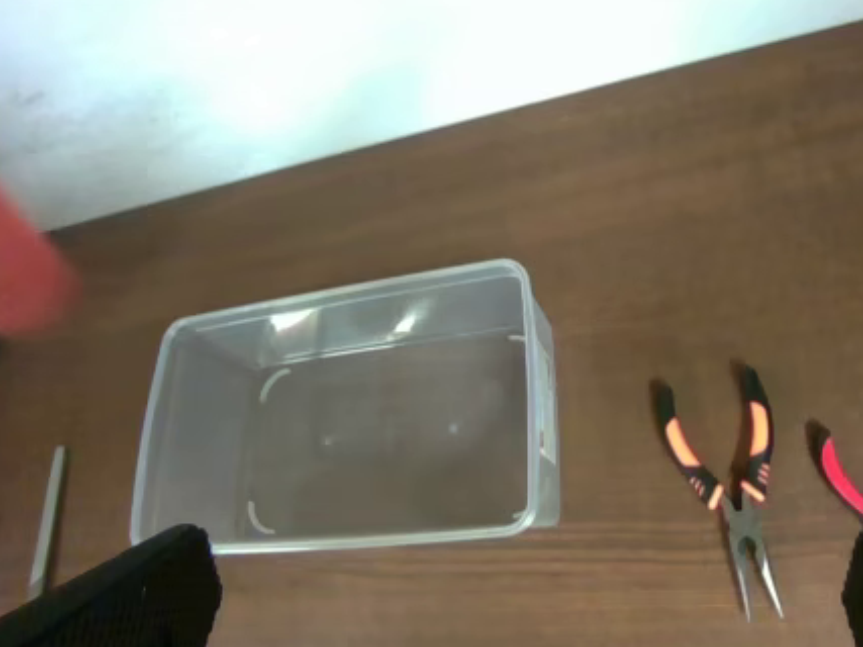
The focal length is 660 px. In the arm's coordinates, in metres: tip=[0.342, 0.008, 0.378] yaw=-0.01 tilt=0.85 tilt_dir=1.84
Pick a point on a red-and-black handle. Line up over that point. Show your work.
Red-and-black handle: pixel (694, 472)
Going straight down, the gripper lands at: (704, 581)
Error right in the image: about -0.001 m
Error up in the image: about 0.070 m
Image right, in the arm's axes = (cos(yaw), sin(yaw)) = (cos(-0.01), sin(-0.01)) = (1.000, -0.010)
Image up, in the arm's axes = (-sin(yaw), cos(yaw)) = (0.010, 1.000)
Move = error right * image right + error up * image up = -0.001 * (1.000, -0.010) + 0.070 * (0.010, 1.000) = (0.000, 0.070) m
Target = tip + move = (0.342, 0.008) + (0.000, 0.070) = (0.342, 0.078) m
Distance to move = sqrt(0.000^2 + 0.070^2) = 0.070 m
Lined up to begin with (within 0.02 m)? 0.070 >= 0.02, so no
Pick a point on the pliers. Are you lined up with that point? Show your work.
Pliers: pixel (744, 496)
Going straight down, the gripper lands at: (704, 581)
Error right in the image: about 0.031 m
Error up in the image: about 0.053 m
Image right, in the arm's axes = (cos(yaw), sin(yaw)) = (cos(-0.01), sin(-0.01)) = (1.000, -0.010)
Image up, in the arm's axes = (-sin(yaw), cos(yaw)) = (0.010, 1.000)
Move = error right * image right + error up * image up = 0.031 * (1.000, -0.010) + 0.053 * (0.010, 1.000) = (0.032, 0.053) m
Target = tip + move = (0.342, 0.008) + (0.032, 0.053) = (0.374, 0.061) m
Distance to move = sqrt(0.032^2 + 0.053^2) = 0.062 m
Lined up (within 0.02 m)? 0.062 >= 0.02, so no
